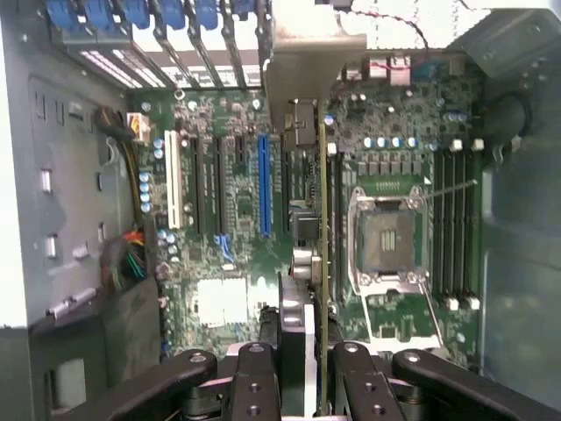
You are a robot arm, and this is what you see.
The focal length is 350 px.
camera proximity the surface at <533, 163> vs the open silver processor socket at <387, 232> ... The surface at <533, 163>
camera proximity the surface at <69, 210> vs the surface at <168, 372> ... The surface at <168, 372>
camera proximity the surface at <261, 281> vs the surface at <294, 379> ... The surface at <294, 379>
camera proximity the surface at <272, 174> vs the surface at <53, 351> ... The surface at <53, 351>
